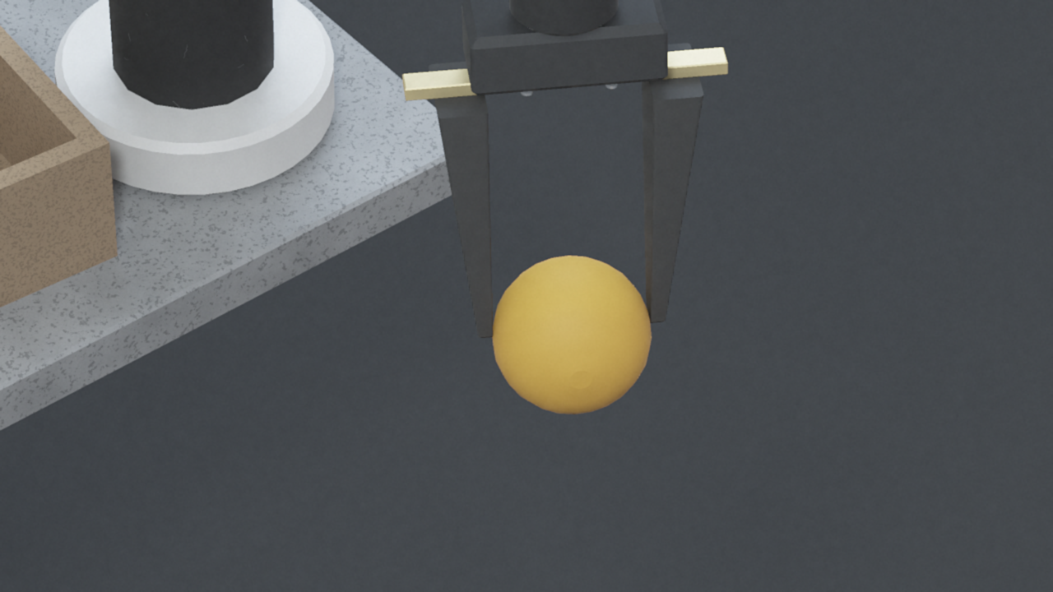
* **the point at <773, 478> camera depth:** 2.9 m.
* **farther from camera (the point at <929, 436> vs the point at <183, 73>):** The point at <929, 436>.
* **the point at <554, 493> camera depth:** 2.9 m.
* **extra camera distance the point at <381, 48> compared to the point at <570, 70>:** 1.6 m.
* **the point at <916, 481> z-depth:** 2.9 m.
